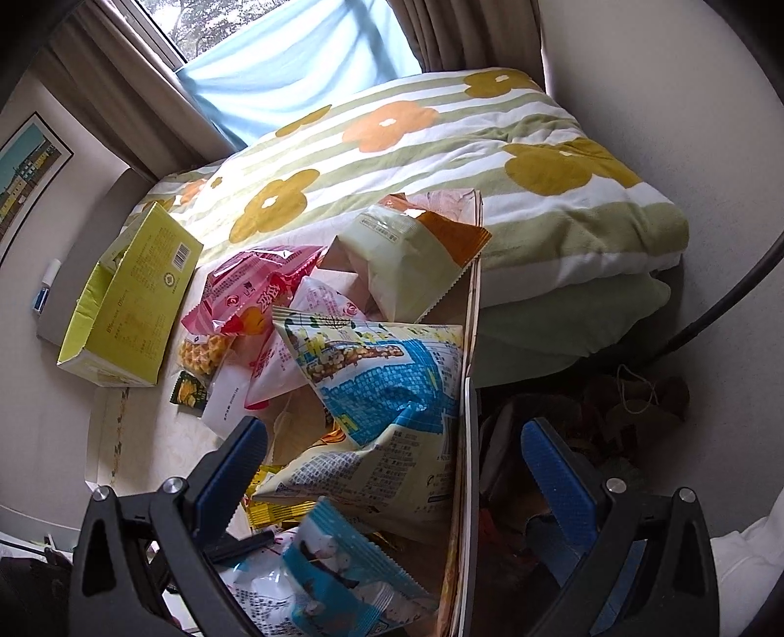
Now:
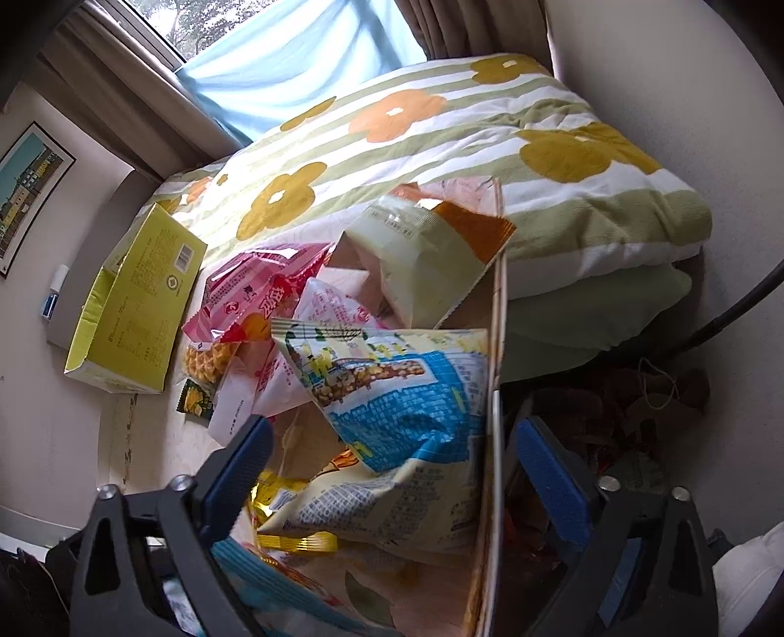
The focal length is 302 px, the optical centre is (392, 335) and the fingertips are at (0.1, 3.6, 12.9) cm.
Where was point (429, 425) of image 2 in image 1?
[406, 397]
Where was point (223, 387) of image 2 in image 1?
[218, 378]
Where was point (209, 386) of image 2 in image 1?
[204, 377]
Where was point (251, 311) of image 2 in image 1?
[249, 305]
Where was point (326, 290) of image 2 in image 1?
[319, 287]
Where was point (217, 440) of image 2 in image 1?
[210, 427]
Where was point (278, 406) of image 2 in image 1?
[271, 391]
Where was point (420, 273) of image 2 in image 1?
[403, 273]
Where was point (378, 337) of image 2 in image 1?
[364, 327]
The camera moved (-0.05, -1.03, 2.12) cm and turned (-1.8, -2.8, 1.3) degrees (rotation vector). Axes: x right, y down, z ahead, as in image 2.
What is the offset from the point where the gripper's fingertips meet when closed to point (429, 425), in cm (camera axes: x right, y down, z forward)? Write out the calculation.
Match in image 1: (406, 397)
Lens distortion: small
Corrected for the turn = (406, 397) rotated by (1.8, 2.8, -1.3) degrees = (422, 387)
Shift in y = 387 − 425 = -38 px
Pixels from centre = 387 − 335 = 52 px
Depth = (focal length × move down − pixels from centre × move ahead) / shift = (302 × (-1.03) − 52 × 2.12) / (-38) = (-311.06 − 110.24) / (-38) = -421.3 / (-38) = 11.1 cm
Right of the camera = (x − centre x) × depth / focal length = (429 − 392) × 11.1 / 302 = 1.4 cm
Down from the camera = (y − centre y) × depth / focal length = (425 − 335) × 11.1 / 302 = 3.3 cm
From the fingertips = (right, down, depth) − fingertips = (1.4, 3.3, 11.1) − (0.1, 3.6, 12.9) = (1.3, -0.3, -1.8) cm
Between the fingers? yes
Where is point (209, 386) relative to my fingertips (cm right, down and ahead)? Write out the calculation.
Match in image 1: (204, 377)
Lens distortion: too large to triangulate
Estimated depth ≈ 25.1 cm
Right of the camera ≈ -17.7 cm
Down from the camera ≈ 5.0 cm
From the fingertips = (right, down, depth) − fingertips = (-17.7, 5.0, 25.1) − (0.1, 3.6, 12.9) = (-17.8, 1.4, 12.2) cm
Between the fingers? no
